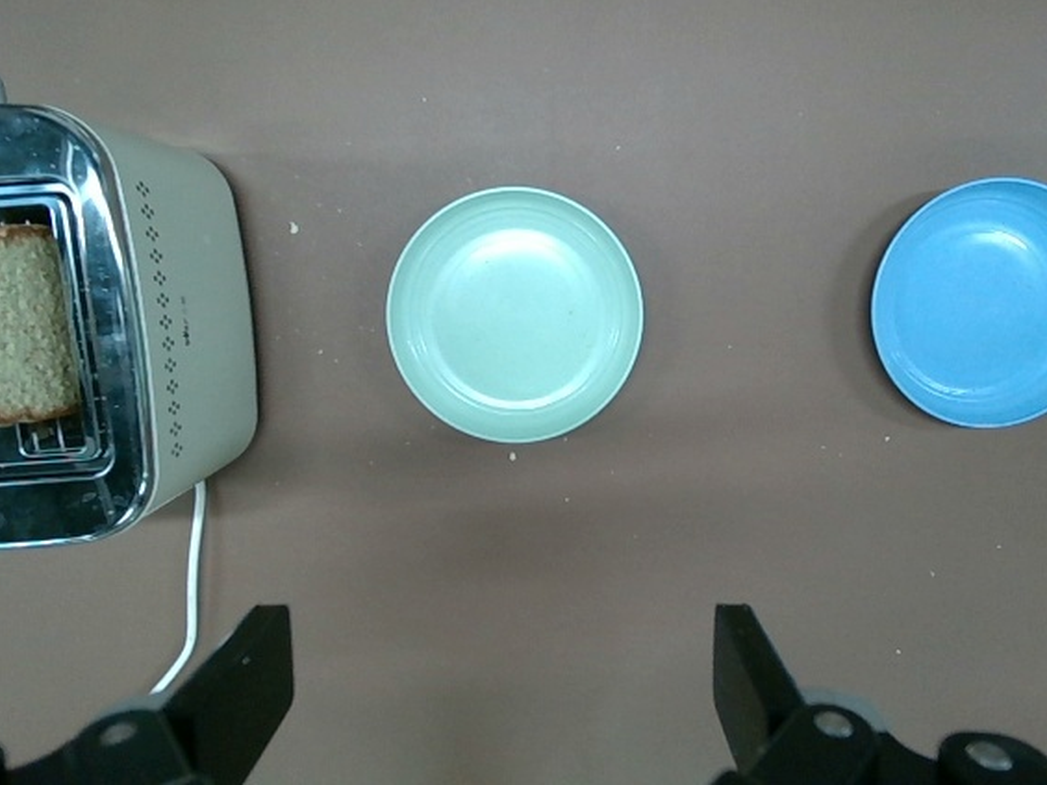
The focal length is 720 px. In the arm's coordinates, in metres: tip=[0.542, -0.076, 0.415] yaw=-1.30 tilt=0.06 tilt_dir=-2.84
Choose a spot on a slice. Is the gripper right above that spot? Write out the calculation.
Slice: at (15, 373)
Where the gripper would land: (537, 350)
Gap right in the image ≈ -0.273 m
Gap up in the image ≈ 0.024 m, ignoring height (the point only appears below the landing spot because of the viewpoint)
Image right, in the arm's axes = (cos(yaw), sin(yaw)) = (cos(-1.30), sin(-1.30)) = (0.267, -0.964)
Image up, in the arm's axes = (-sin(yaw), cos(yaw)) = (0.964, 0.267)
Move = gap right * image right + gap up * image up = -0.273 * (0.267, -0.964) + 0.024 * (0.964, 0.267) = (-0.050, 0.270) m
Goal = tip + move = (0.542, -0.076) + (-0.050, 0.270) = (0.492, 0.194) m
Distance to move = sqrt((-0.050)^2 + 0.270^2) = 0.275 m
Lined up (within 0.02 m)? 0.275 >= 0.02, so no
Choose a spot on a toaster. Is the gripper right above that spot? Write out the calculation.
Toaster: at (139, 211)
Where the gripper would land: (537, 350)
Gap right in the image ≈ -0.225 m
Gap up in the image ≈ 0.108 m
Image right, in the arm's axes = (cos(yaw), sin(yaw)) = (cos(-1.30), sin(-1.30)) = (0.267, -0.964)
Image up, in the arm's axes = (-sin(yaw), cos(yaw)) = (0.964, 0.267)
Move = gap right * image right + gap up * image up = -0.225 * (0.267, -0.964) + 0.108 * (0.964, 0.267) = (0.044, 0.246) m
Goal = tip + move = (0.542, -0.076) + (0.044, 0.246) = (0.586, 0.170) m
Distance to move = sqrt(0.044^2 + 0.246^2) = 0.250 m
Lined up (within 0.02 m)? 0.250 >= 0.02, so no
